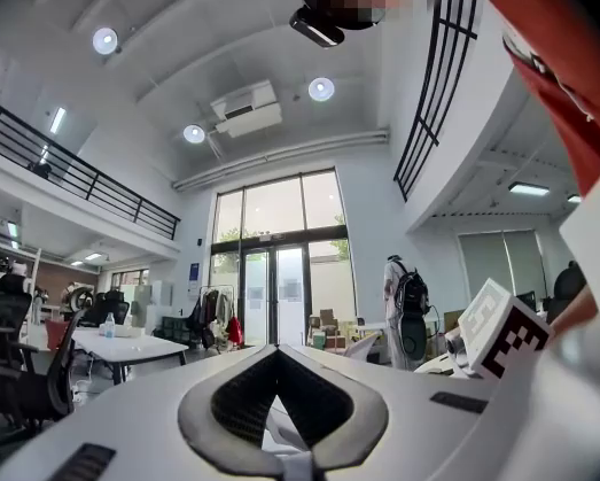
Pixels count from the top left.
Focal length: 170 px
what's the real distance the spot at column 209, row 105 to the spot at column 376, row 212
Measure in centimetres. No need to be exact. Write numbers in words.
five hundred eighteen centimetres

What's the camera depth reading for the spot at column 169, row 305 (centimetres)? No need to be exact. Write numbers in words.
three hundred seventy-five centimetres

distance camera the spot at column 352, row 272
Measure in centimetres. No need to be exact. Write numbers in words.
three hundred sixty-nine centimetres

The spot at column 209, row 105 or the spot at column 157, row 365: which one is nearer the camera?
the spot at column 157, row 365

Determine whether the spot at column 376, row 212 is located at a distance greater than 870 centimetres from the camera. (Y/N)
N

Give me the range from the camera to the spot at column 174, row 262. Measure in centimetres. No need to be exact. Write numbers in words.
four hundred twenty-four centimetres

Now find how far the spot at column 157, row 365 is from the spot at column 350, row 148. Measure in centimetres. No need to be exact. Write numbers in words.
six hundred forty-eight centimetres

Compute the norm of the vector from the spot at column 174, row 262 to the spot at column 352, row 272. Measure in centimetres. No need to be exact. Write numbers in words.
four hundred eighty-two centimetres

